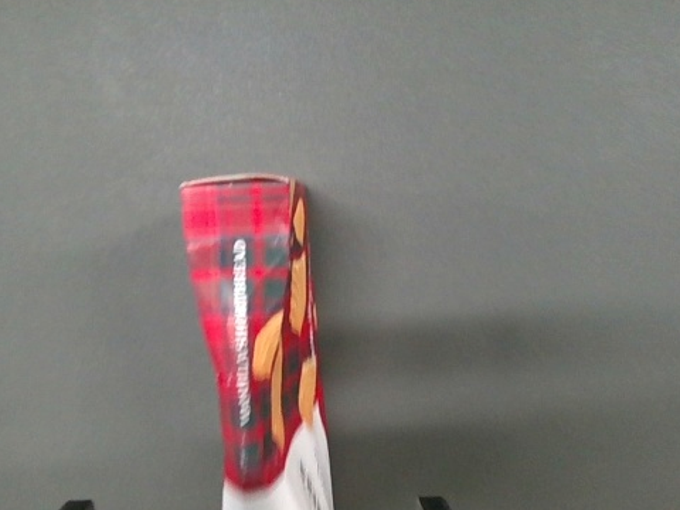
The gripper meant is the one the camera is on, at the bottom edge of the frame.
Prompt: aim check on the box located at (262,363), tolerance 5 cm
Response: yes

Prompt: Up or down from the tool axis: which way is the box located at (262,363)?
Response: up

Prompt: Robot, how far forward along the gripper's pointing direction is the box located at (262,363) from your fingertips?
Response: 51 mm

